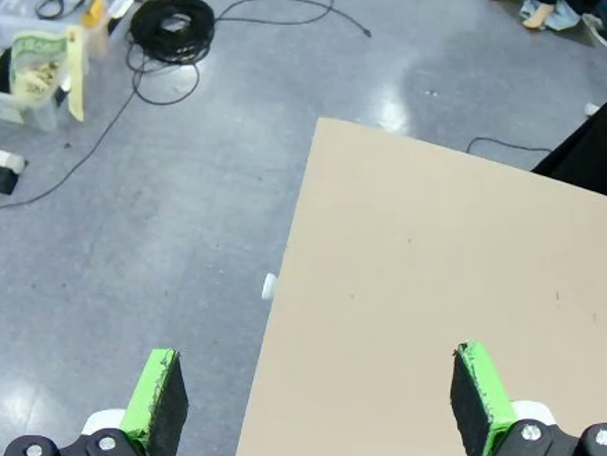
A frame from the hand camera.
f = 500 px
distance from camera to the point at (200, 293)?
1.45 m.

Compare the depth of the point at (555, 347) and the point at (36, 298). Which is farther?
The point at (36, 298).

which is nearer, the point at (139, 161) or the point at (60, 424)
The point at (60, 424).

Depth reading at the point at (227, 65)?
1.89 m.

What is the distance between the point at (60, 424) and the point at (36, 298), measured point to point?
0.40 m.

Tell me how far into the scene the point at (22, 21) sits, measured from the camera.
1.69 m.

